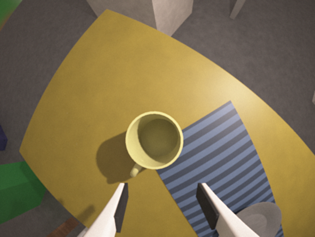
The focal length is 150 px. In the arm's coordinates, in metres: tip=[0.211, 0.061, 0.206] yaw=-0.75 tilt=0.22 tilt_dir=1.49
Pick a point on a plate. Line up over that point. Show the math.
Plate: pixel (262, 218)
Going straight down, the gripper lands at: (168, 152)
Offset right in the picture ≈ 0.244 m
Offset up in the picture ≈ -0.177 m
Picture right, in the arm's axes = (cos(yaw), sin(yaw)) = (cos(-0.75), sin(-0.75)) = (0.732, -0.682)
Picture up, in the arm's axes = (-sin(yaw), cos(yaw)) = (0.682, 0.732)
Move = offset right · picture right + offset up · picture up = 0.244 · (0.732, -0.682) + (-0.177) · (0.682, 0.732) = (0.058, -0.296) m
New position = tip + move = (0.211, 0.061) + (0.058, -0.296) = (0.269, -0.235) m
Length of the move = √(0.058² + (-0.296)²) = 0.302 m
Lined up before moving (within 0.02 m)? 0.302 ≥ 0.02, so no
